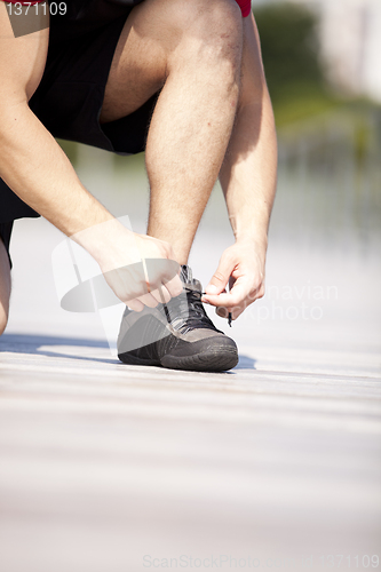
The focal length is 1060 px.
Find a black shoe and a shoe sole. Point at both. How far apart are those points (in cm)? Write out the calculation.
Black shoe: pixel (176, 334), depth ≈ 231.7 cm
Shoe sole: pixel (191, 362), depth ≈ 228.2 cm
Offset in the image plane ≈ 6.6 cm
Depth offset = 231.7 - 228.2 = 3.5 cm
Total distance = sqrt(offset in the image plane^2 + depth offset^2) = sqrt(6.6^2 + 3.5^2) = 7.5 cm
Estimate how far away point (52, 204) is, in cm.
224.7
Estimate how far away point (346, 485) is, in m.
1.57
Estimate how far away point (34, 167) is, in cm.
223.6
